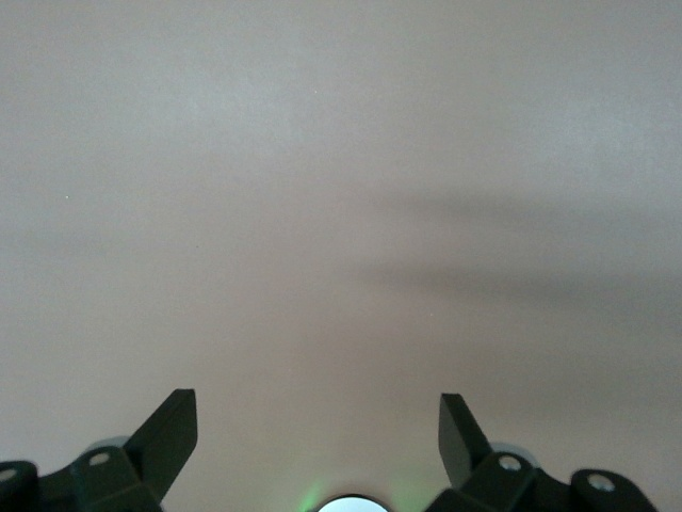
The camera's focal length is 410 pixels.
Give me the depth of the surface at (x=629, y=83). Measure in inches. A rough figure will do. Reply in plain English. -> The distance between the lens and the surface at (x=629, y=83) is 20 inches.
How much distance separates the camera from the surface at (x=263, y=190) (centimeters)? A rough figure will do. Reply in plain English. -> The surface at (x=263, y=190) appears at a camera distance of 57 centimeters.
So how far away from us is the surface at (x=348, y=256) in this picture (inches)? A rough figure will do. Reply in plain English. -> The camera is separated from the surface at (x=348, y=256) by 23 inches.
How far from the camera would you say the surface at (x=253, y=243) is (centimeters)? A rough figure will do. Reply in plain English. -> The camera sees the surface at (x=253, y=243) at a depth of 59 centimeters.
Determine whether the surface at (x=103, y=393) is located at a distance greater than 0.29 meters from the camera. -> Yep.
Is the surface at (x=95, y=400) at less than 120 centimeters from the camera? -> Yep.
